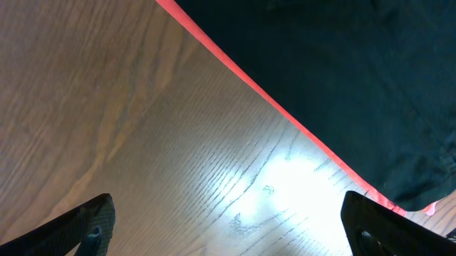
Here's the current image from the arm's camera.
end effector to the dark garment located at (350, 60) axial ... 19.9 cm
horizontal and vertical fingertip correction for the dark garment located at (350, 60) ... 14.1 cm right, 3.2 cm up
